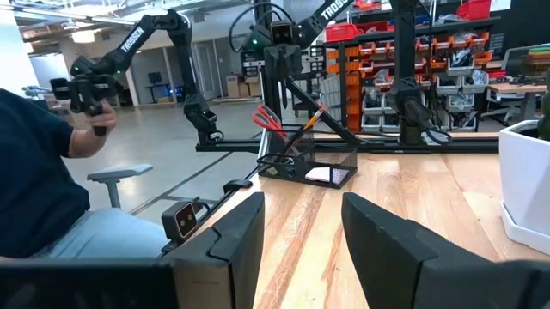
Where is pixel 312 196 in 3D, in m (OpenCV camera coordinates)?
(0.070, 0.078, 0.536)

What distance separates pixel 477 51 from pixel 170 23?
2.03 metres

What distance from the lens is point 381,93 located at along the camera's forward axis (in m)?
2.23

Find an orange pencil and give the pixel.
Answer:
(311, 118)

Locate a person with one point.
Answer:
[47,185]

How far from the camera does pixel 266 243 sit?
41.0 centimetres

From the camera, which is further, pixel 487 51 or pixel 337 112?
pixel 337 112

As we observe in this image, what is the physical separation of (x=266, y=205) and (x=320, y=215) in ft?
0.35

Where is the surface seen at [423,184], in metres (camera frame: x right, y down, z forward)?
(0.282, 0.055, 0.530)

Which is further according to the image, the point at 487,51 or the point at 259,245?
the point at 487,51

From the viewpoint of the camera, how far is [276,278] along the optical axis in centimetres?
34.0

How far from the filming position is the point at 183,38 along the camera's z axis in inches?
31.35

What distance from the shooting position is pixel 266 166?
0.67 metres

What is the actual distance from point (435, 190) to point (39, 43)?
6.10 metres

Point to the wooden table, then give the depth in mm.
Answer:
(447, 185), 516 mm

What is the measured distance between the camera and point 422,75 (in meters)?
2.06

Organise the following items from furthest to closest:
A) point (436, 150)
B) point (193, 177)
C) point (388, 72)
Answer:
1. point (193, 177)
2. point (388, 72)
3. point (436, 150)

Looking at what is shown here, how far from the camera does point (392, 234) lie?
6.9 cm

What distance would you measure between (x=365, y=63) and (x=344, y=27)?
0.36 meters

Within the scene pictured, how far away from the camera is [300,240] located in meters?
0.41

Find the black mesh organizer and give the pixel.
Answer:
(307, 165)
